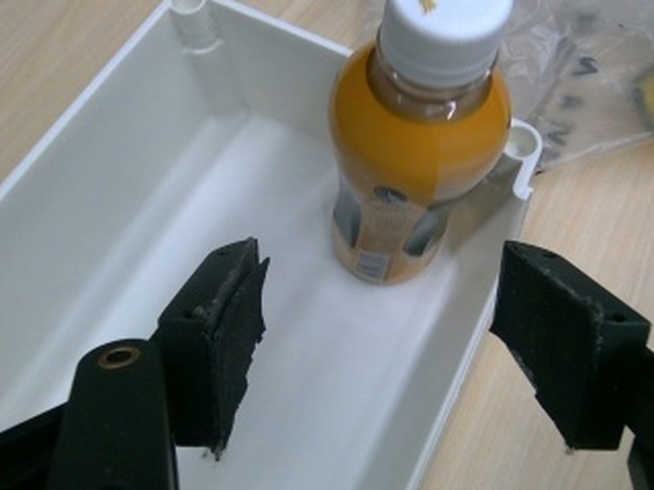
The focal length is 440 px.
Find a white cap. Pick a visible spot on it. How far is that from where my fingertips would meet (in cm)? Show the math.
Where the fingertips would meet: pixel (381, 270), depth ≈ 11.2 cm
White cap: pixel (442, 35), depth ≈ 9.8 cm
Ahead = object depth − fingertip depth = 9.8 − 11.2 = -1.4 cm
Right of the fingertips ≈ 1.2 cm
Down from the fingertips ≈ -5.3 cm
Total distance = √(ahead² + right² + down²) = √((-1.4)² + 1.2² + (-5.3)²) = 5.6 cm
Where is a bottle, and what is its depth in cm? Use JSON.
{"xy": [422, 96], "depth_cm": 11.5}
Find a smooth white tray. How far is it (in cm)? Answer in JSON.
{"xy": [180, 166], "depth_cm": 27.1}
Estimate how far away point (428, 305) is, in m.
0.244
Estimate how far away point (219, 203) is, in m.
0.265
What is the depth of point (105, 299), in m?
0.246
